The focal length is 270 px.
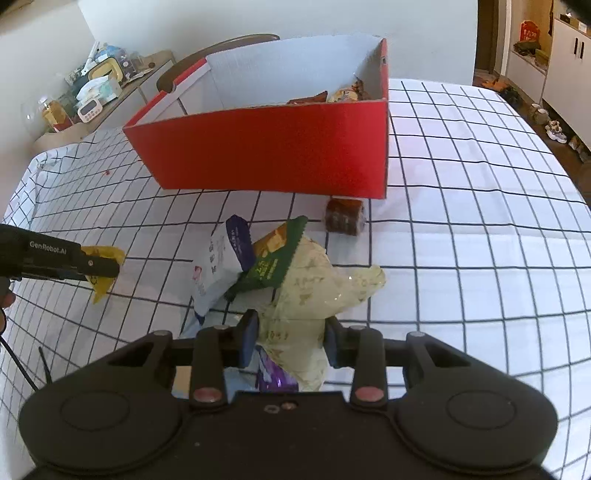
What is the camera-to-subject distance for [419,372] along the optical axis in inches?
2.59

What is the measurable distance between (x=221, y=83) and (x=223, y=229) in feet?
1.021

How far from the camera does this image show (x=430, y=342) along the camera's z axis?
0.257ft

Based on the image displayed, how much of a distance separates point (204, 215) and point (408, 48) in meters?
1.069

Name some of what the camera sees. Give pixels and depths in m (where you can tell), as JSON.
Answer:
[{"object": "white checked tablecloth", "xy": [462, 259], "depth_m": 0.199}, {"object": "red box", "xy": [277, 151], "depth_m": 0.228}, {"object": "pale green crinkly bag", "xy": [318, 292], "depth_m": 0.125}, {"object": "yellow packet", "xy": [101, 287]}, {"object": "small brown wrapped snack", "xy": [345, 220], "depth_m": 0.217}, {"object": "dark green packet", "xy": [277, 259], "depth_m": 0.147}]

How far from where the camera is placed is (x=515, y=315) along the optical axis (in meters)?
0.161

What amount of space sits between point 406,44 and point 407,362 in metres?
1.171

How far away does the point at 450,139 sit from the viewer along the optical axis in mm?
281

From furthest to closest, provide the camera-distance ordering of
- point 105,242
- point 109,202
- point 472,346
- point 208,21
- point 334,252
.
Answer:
point 208,21 → point 109,202 → point 105,242 → point 334,252 → point 472,346

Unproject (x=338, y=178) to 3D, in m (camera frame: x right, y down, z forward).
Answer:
(0.044, -0.065, 0.239)

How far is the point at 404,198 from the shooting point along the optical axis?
9.66 inches

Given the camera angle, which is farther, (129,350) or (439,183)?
(439,183)

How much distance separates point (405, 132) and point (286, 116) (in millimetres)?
192

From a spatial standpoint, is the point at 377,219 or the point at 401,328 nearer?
the point at 401,328

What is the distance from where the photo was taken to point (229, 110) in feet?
0.639

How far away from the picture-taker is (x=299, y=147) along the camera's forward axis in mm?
217

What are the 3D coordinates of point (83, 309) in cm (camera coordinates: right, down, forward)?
(-24.3, 6.9, 25.3)

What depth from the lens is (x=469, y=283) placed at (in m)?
0.187
